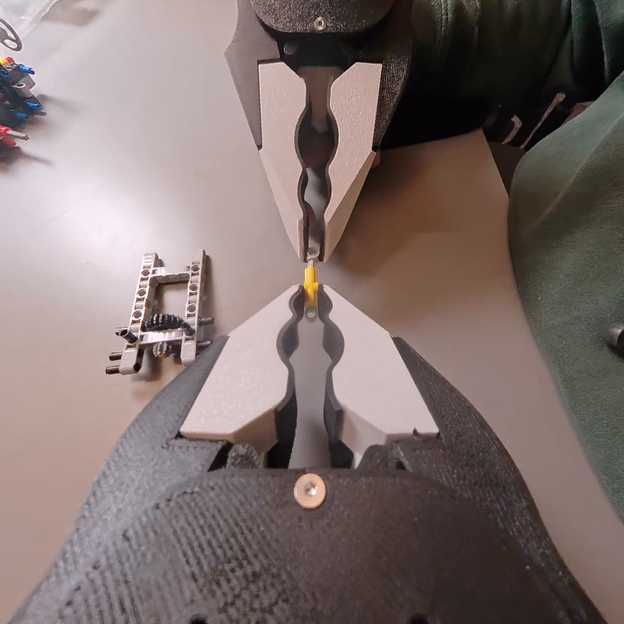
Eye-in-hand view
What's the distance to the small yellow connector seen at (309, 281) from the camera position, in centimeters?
approx. 14.9 cm
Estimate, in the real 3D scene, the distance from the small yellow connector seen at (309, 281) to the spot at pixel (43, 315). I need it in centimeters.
approx. 17.6 cm
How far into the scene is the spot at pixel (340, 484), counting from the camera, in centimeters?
approx. 5.1 cm
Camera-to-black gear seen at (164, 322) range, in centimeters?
approx. 15.3 cm
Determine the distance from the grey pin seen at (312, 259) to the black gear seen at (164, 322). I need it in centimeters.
approx. 9.4 cm
